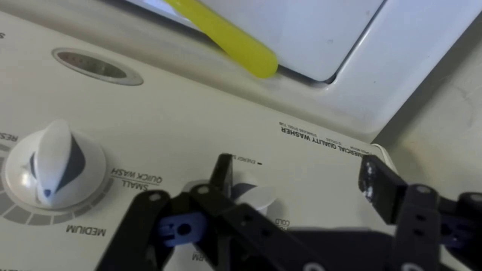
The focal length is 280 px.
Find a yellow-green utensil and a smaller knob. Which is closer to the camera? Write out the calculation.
Yellow-green utensil: at (237, 43), depth ≈ 20.7 cm
Smaller knob: at (257, 196), depth ≈ 15.8 cm
Comparison: 15.8 < 20.7
Closer: smaller knob
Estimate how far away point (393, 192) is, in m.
0.129
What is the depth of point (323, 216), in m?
0.195
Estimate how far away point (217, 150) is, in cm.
17.7
